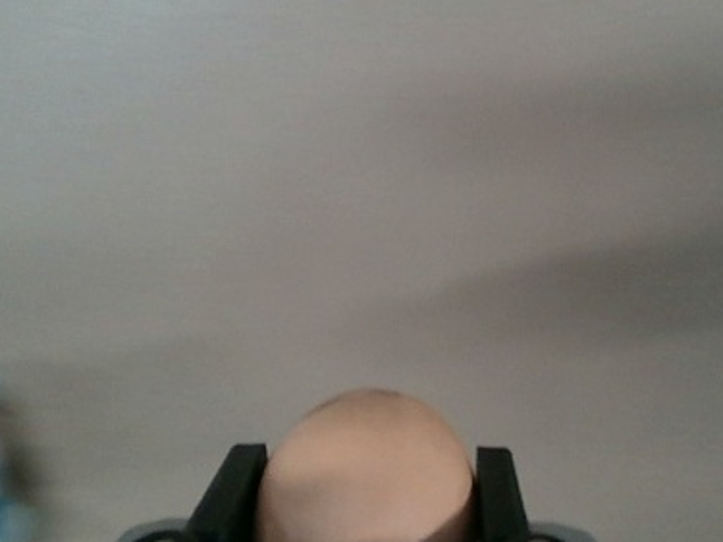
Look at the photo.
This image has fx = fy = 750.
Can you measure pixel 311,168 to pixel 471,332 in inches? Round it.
around 4 in
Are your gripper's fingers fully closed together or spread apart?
Spread apart.
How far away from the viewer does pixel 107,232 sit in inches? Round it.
around 13 in
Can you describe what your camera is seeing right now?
A smooth, rounded peach-beige object sits between the two black fingers of my gripper, in front of a plain, blurry greyish background with soft shadows.
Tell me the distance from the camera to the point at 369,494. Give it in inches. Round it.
around 5 in
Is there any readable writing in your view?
No, none.
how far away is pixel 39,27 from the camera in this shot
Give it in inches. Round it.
around 12 in
